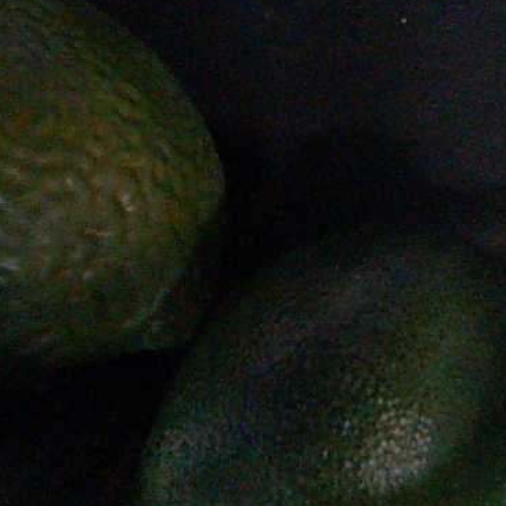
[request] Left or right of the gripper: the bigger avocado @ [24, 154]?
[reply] From the hand's current position, the bigger avocado @ [24, 154] is to the left.
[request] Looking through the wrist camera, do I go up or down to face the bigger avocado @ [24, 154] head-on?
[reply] In the camera picture, the jaws need to travel toward the bigger avocado @ [24, 154] by going up.
